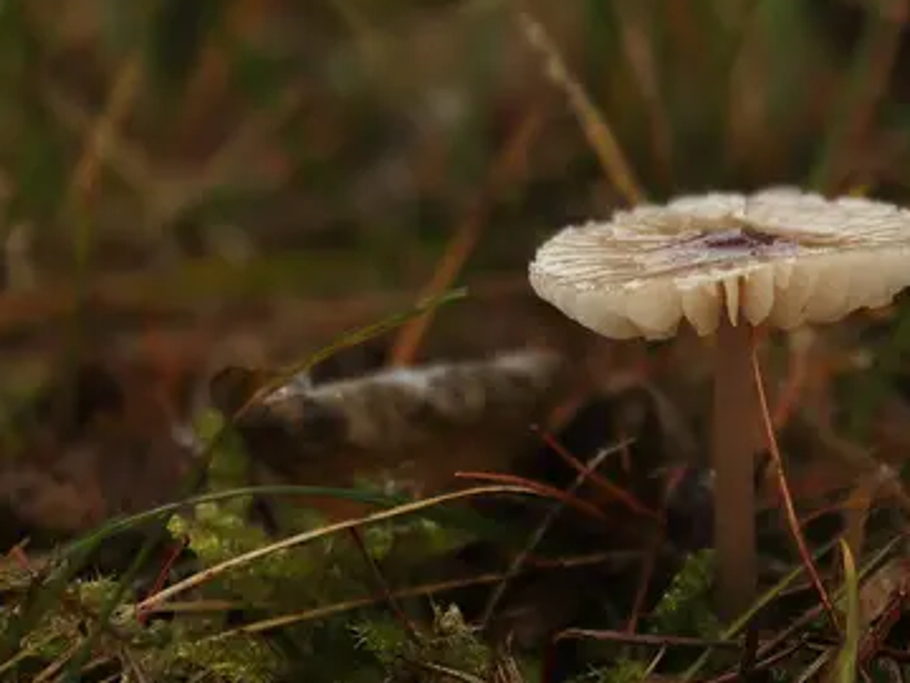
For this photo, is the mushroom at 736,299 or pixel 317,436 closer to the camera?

Going with the mushroom at 736,299.

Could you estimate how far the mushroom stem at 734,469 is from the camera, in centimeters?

Somewhere near 15.7 centimeters.

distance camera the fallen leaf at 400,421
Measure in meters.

Its depth is about 0.170 meters.

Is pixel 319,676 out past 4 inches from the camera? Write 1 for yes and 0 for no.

1

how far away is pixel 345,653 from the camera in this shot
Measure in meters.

About 0.150 meters from the camera.

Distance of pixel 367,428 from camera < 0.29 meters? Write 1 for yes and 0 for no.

1

